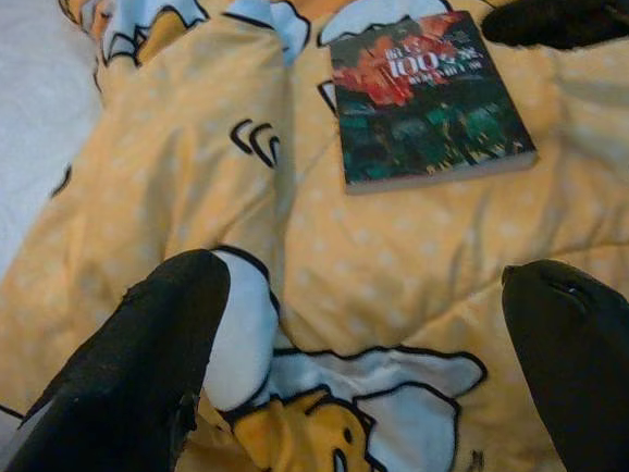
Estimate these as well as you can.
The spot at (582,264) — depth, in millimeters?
About 295 mm
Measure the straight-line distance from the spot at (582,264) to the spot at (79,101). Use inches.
About 21.7 in
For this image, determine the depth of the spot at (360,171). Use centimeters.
About 34.3 cm
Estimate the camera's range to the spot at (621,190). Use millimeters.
About 300 mm
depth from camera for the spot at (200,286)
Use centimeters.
About 8.7 cm
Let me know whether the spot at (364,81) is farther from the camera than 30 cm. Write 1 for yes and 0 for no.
1
